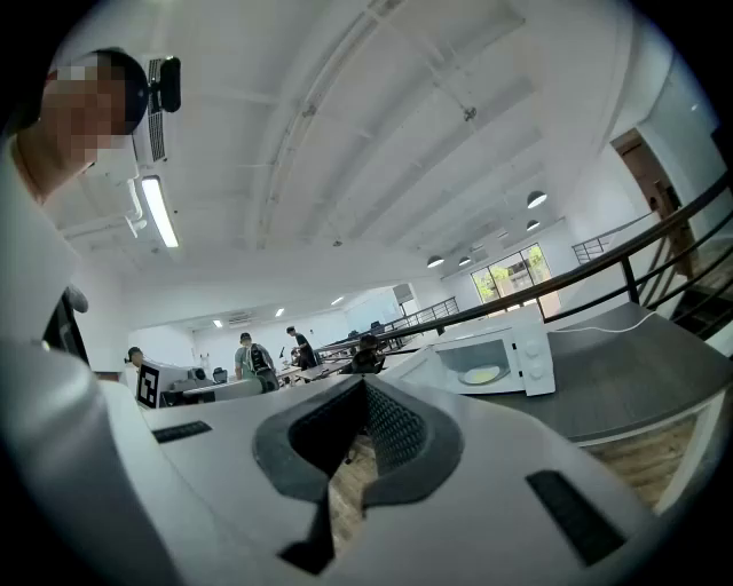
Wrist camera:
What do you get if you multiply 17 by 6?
Multiplying 17 by 6 gives 102.
The spot at pixel (260, 205) is how far from the camera?
Roughly 2.41 m.
Camera distance of the spot at pixel (259, 268)?
Roughly 3.44 m.
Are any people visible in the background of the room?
Yes, several people can be seen in the background.
The spot at pixel (294, 190) closer than the point @ (483, 374)?
Nope.
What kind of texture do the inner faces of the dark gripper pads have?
They have a raised, repeating grid-like texture.
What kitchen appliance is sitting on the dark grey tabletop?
A white microwave
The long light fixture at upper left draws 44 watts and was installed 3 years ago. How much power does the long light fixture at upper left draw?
44 watts
Tell me how far into the scene the spot at pixel (354, 147) sits, measured from the camera.
Roughly 2.23 m.
